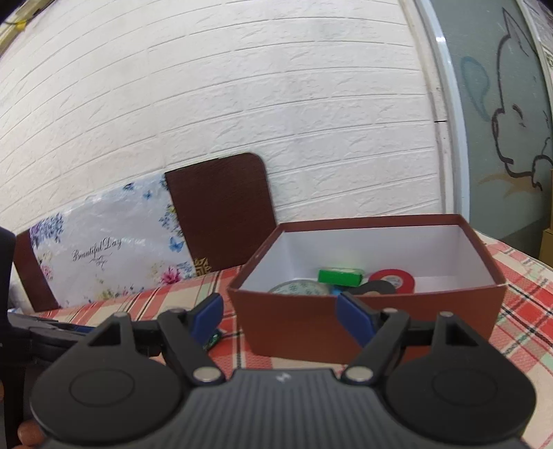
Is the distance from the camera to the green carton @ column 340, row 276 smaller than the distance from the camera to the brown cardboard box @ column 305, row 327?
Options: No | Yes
No
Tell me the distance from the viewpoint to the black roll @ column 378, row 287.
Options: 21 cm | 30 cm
30 cm
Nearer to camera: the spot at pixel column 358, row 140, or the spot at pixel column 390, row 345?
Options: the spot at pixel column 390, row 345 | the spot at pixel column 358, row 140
the spot at pixel column 390, row 345
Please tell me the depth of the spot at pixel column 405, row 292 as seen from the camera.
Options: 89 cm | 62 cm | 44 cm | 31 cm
31 cm
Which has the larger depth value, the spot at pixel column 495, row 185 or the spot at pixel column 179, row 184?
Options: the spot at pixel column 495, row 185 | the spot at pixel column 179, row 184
the spot at pixel column 495, row 185
